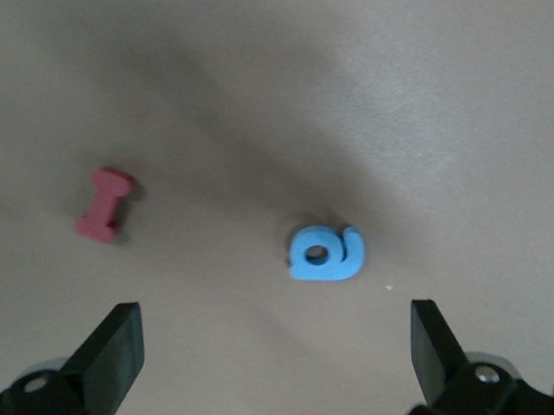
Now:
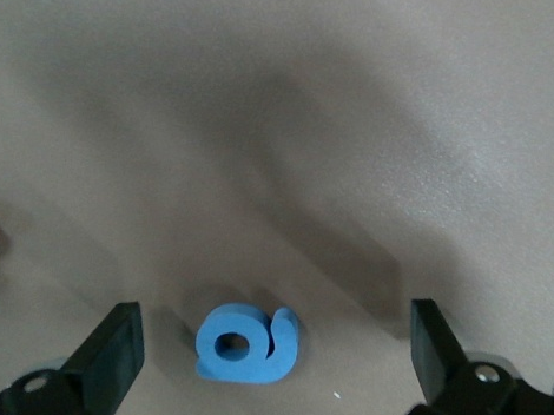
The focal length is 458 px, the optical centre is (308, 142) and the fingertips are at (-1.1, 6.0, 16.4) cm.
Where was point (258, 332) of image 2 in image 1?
[335, 244]
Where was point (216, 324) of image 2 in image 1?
[304, 240]
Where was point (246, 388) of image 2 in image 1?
[327, 284]
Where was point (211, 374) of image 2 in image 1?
[302, 275]
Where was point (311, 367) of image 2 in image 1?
[374, 267]
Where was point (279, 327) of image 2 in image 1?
[350, 239]
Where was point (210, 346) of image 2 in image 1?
[300, 255]
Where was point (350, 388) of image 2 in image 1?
[400, 282]
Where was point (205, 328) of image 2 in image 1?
[296, 243]
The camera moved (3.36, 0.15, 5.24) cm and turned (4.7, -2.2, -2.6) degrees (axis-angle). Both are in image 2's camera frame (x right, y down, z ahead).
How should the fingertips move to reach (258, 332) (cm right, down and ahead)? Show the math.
Same point in image 1: (335, 244)
Lens distortion: small
Corrected for the turn = (335, 244) rotated by (-4.7, 2.2, 2.6) degrees = (348, 286)
Parallax in x = 348 - 258 = 90 px
Pixels from centre = 348 - 308 = 40 px
Depth = (focal length × move right - pixels from centre × move ahead) / parallax = (458 × 3.36 - 40 × 5.24) / 90 = (1538.88 - 209.6) / 90 = 1329.28 / 90 = 14.8 cm
Right of the camera = (x - centre x) × depth / focal length = (258 - 308) × 14.8 / 458 = -1.6 cm
Down from the camera = (y - centre y) × depth / focal length = (332 - 142) × 14.8 / 458 = 6.1 cm
Offset = (right, down, depth) - fingertips = (-1.6, 6.1, 14.8) - (-1.1, 6.0, 16.4) = (-0.5, 0.1, -1.6) cm
Between the fingers? yes
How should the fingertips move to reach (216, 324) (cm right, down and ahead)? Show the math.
Same point in image 1: (304, 240)
Lens distortion: small
Corrected for the turn = (304, 240) rotated by (-4.7, 2.2, 2.6) degrees = (316, 280)
Parallax in x = 316 - 216 = 100 px
Pixels from centre = 316 - 308 = 8 px
Depth = (focal length × move right - pixels from centre × move ahead) / parallax = (458 × 3.36 - 8 × 5.24) / 100 = (1538.88 - 41.92) / 100 = 1496.96 / 100 = 15.0 cm
Right of the camera = (x - centre x) × depth / focal length = (216 - 308) × 15.0 / 458 = -3.0 cm
Down from the camera = (y - centre y) × depth / focal length = (324 - 142) × 15.0 / 458 = 6.0 cm
Offset = (right, down, depth) - fingertips = (-3.0, 6.0, 15.0) - (-1.1, 6.0, 16.4) = (-1.9, 0.0, -1.4) cm
Between the fingers? yes
